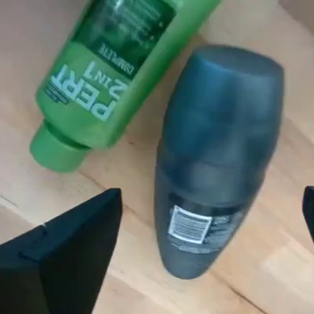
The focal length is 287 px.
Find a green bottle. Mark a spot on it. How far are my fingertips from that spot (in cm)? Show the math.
Where the fingertips would meet: pixel (220, 204), depth ≈ 10.9 cm
Green bottle: pixel (118, 69), depth ≈ 9.9 cm
Ahead = object depth − fingertip depth = 9.9 − 10.9 = -1.0 cm
Right of the fingertips ≈ -3.6 cm
Down from the fingertips ≈ -4.8 cm
Straight-line distance = √(ahead² + right² + down²) = √((-1.0)² + (-3.6)² + (-4.8)²) = 6.1 cm
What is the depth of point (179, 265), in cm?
14.0
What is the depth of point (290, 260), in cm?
16.7
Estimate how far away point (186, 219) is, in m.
0.121
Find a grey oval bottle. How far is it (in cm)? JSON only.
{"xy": [216, 156], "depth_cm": 10.6}
